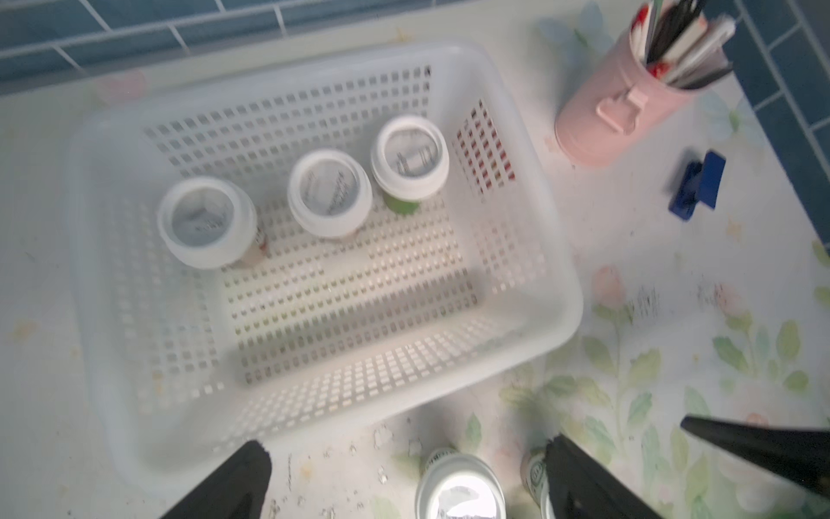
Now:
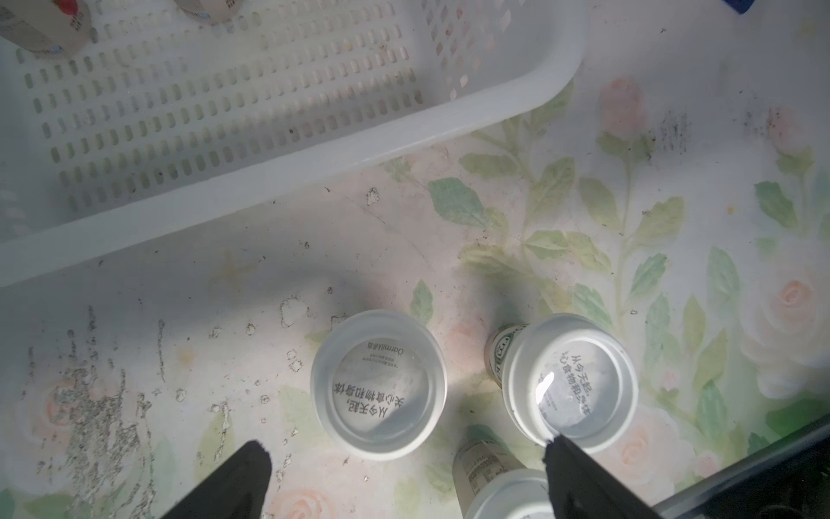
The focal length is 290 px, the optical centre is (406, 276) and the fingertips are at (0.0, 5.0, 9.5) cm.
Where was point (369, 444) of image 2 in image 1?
out of view
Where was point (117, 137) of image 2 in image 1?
[277, 317]
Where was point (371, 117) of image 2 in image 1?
[439, 300]
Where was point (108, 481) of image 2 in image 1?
out of view
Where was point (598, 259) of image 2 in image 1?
[601, 397]
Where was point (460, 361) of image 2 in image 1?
[503, 477]
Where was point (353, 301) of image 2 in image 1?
[424, 428]
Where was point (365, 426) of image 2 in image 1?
out of view
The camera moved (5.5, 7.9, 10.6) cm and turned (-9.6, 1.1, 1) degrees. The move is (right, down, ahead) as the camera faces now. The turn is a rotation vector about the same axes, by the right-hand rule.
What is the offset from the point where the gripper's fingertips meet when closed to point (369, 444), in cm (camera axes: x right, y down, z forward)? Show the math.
In image 1: out of view, so can't triangulate
Estimated depth ≈ 14.8 cm
Right of the camera ≈ -1.9 cm
Down from the camera ≈ 8.0 cm
From the fingertips = (right, down, depth) - fingertips = (-1.9, 8.0, 14.8) - (0.0, 5.0, 9.5) = (-1.9, 3.0, 5.3) cm
Between the fingers? no
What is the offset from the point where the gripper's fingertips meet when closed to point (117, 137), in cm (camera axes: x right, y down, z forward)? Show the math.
In image 1: (277, 317)
Lens distortion: small
With the camera's turn undone = (277, 317) rotated by (9.6, -1.1, -1) degrees = (272, 271)
Parallax in x = 272 - 117 = 155 px
Pixels from centre = 272 - 406 = -134 px
Depth = (focal length · move right - pixels from centre · move ahead) / parallax = (290 · 5.5 - (-134) · 10.6) / 155 = (1595 - (-1420.4)) / 155 = 3015.4 / 155 = 19.5 cm
Right of the camera ≈ -19.4 cm
Down from the camera ≈ -8.8 cm
From the fingertips = (right, down, depth) - fingertips = (-19.4, -8.8, 19.5) - (0.0, 5.0, 9.5) = (-19.4, -13.8, 10.0) cm
Between the fingers? no
